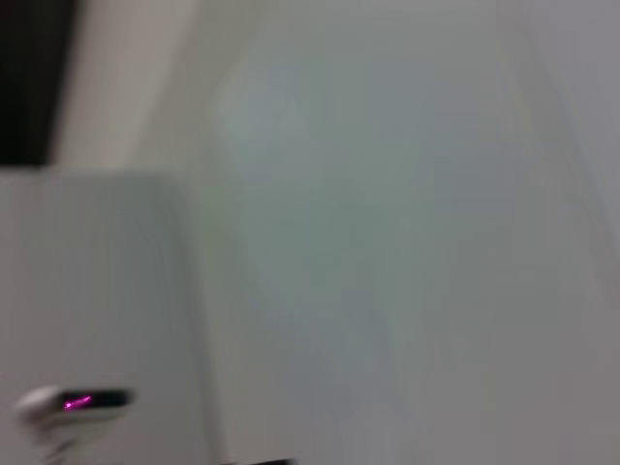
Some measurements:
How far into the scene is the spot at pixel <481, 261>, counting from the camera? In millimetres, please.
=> 484
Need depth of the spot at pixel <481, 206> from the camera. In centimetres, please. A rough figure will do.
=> 48
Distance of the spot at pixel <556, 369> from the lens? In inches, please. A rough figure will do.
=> 17
